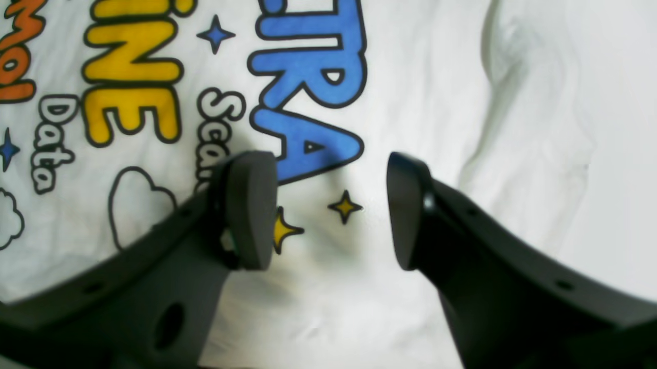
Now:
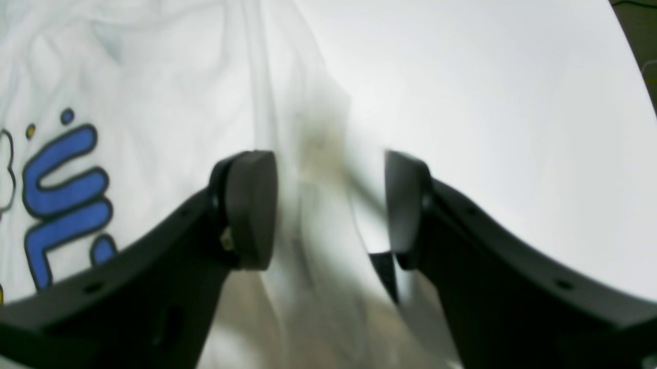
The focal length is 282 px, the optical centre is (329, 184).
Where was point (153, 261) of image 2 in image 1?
on the gripper
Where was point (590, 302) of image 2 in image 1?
on the gripper
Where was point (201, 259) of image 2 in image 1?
on the gripper
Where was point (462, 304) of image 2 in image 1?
on the gripper
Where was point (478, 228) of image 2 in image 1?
on the gripper
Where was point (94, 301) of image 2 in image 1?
on the gripper
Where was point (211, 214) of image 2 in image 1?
on the gripper
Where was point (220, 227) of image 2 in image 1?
on the gripper
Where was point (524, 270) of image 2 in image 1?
on the gripper
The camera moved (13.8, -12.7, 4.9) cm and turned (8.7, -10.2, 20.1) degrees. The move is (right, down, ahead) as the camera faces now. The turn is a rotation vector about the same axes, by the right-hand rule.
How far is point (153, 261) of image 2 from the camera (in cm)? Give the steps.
Match in image 1: it moves with the camera, so can't triangulate
Estimated depth ≈ 6.2 cm
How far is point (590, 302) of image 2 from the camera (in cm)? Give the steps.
Match in image 1: it moves with the camera, so can't triangulate
Estimated depth ≈ 4.8 cm
